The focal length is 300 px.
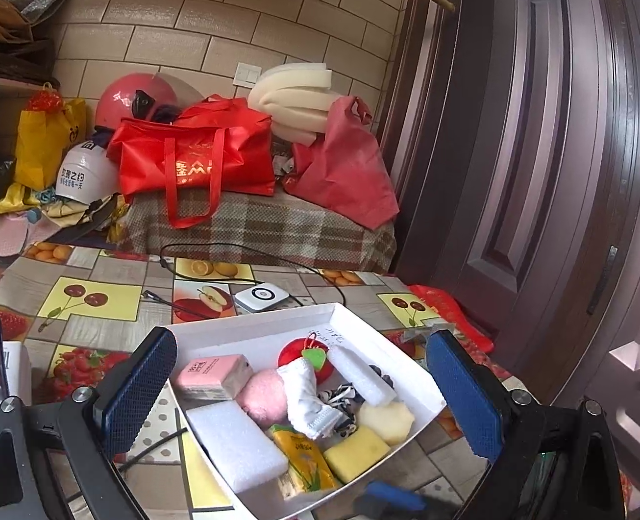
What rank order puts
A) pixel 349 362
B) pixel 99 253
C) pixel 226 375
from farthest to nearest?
1. pixel 99 253
2. pixel 349 362
3. pixel 226 375

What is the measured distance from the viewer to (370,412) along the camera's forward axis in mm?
307

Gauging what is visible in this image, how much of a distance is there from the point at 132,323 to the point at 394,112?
95.1 centimetres

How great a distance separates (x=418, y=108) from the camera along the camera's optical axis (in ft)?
2.71

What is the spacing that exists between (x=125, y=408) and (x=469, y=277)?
94.3 centimetres

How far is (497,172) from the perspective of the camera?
0.77 metres

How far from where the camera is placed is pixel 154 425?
23.2cm

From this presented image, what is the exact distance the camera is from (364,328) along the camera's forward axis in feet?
1.48

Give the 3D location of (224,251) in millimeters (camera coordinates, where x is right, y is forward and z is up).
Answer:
(-234, 717, 21)

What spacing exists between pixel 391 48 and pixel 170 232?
1060 mm

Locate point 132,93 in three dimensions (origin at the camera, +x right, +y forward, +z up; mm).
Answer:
(-468, 566, 420)

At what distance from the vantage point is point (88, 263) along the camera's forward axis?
1.434 ft

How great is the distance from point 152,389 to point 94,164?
2.556ft

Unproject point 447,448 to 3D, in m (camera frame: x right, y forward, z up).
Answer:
(0.162, 0.299, -0.236)

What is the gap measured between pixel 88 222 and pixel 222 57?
65.8cm

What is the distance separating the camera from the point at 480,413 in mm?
68

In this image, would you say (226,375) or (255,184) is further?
(255,184)

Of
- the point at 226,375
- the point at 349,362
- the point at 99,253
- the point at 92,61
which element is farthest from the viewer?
the point at 92,61

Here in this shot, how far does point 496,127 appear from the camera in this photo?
2.492 feet

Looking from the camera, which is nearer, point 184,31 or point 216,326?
point 216,326

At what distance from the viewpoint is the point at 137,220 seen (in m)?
0.62
